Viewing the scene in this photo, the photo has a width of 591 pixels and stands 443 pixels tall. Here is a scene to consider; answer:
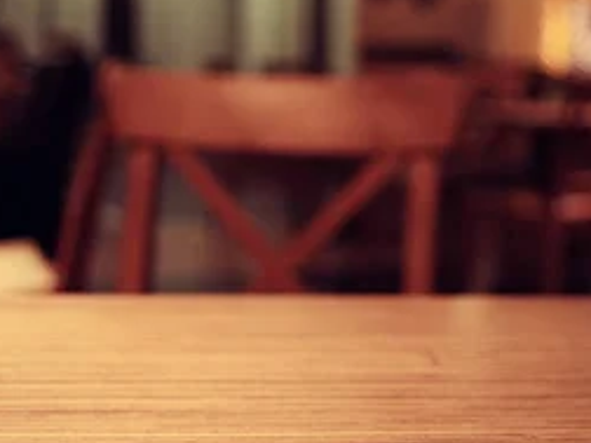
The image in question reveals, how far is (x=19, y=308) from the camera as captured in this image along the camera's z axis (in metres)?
1.07

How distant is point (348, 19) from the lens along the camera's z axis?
11052 millimetres

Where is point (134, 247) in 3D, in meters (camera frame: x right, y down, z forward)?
(-0.20, 0.03, 1.56)

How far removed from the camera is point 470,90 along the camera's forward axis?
168 cm

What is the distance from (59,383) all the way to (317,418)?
181mm

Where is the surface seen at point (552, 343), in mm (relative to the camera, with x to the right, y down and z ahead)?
(203, 97, 978)

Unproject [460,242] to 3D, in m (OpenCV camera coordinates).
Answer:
(0.68, 0.09, 5.06)

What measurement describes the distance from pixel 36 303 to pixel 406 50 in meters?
10.3

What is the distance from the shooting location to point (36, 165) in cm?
402

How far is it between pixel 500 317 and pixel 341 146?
1.89 ft

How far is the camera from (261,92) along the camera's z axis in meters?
1.63

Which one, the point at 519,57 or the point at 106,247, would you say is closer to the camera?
the point at 106,247

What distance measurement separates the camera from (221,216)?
158cm

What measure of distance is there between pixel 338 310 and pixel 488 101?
4.41 meters

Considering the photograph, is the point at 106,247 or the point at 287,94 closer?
the point at 287,94

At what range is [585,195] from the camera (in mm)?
4803

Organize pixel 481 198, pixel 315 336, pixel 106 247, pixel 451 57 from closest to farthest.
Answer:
pixel 315 336 < pixel 481 198 < pixel 106 247 < pixel 451 57

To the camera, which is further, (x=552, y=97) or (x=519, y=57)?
(x=519, y=57)

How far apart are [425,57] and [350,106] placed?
9561 millimetres

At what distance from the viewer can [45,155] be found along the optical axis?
408cm

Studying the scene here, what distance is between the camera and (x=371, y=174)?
159 centimetres

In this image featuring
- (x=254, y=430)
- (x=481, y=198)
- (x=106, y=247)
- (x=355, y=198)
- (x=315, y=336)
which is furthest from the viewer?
(x=106, y=247)

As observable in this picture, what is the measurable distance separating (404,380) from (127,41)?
1224cm
